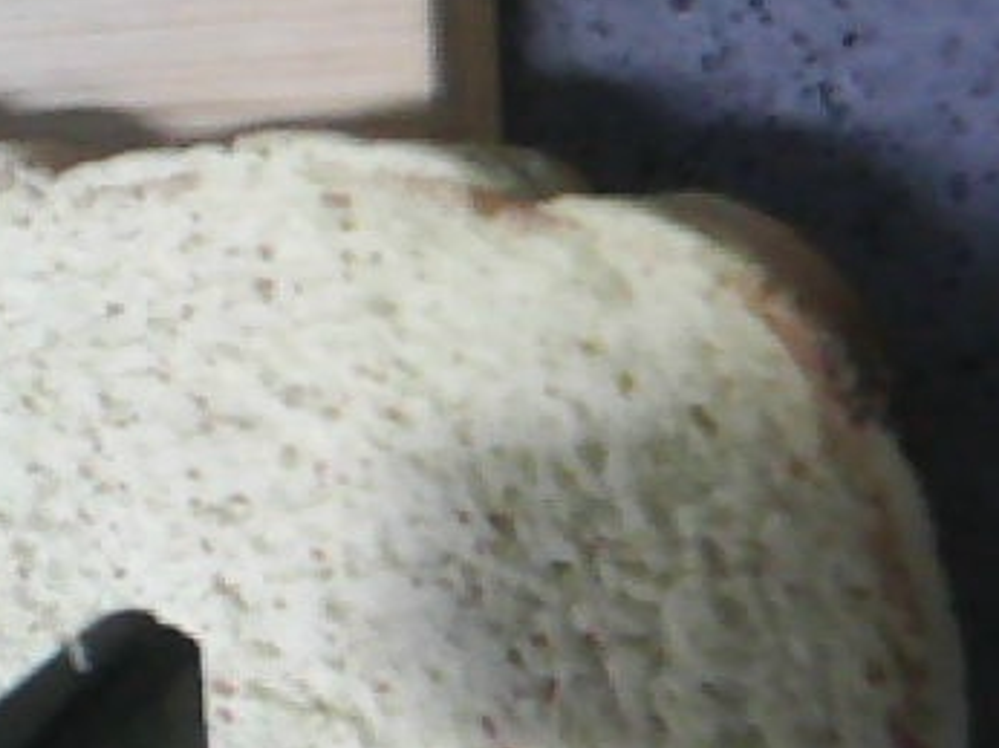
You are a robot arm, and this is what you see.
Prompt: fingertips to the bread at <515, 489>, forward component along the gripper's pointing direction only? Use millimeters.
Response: Roughly 34 millimeters.

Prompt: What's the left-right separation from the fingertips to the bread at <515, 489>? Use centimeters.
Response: For the bread at <515, 489>: 1.2 centimeters to the left.

